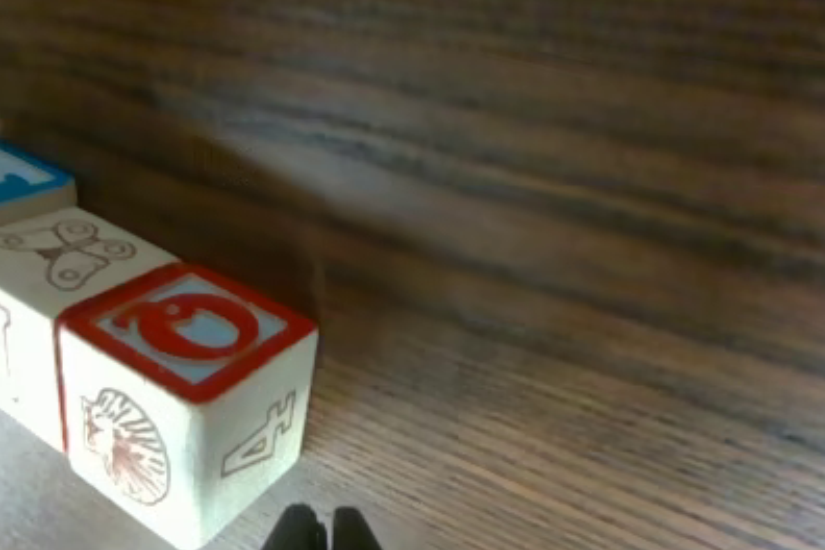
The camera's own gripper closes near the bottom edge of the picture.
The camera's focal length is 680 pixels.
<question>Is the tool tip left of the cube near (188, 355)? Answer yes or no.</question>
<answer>no</answer>
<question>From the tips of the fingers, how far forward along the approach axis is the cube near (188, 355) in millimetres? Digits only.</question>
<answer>14</answer>
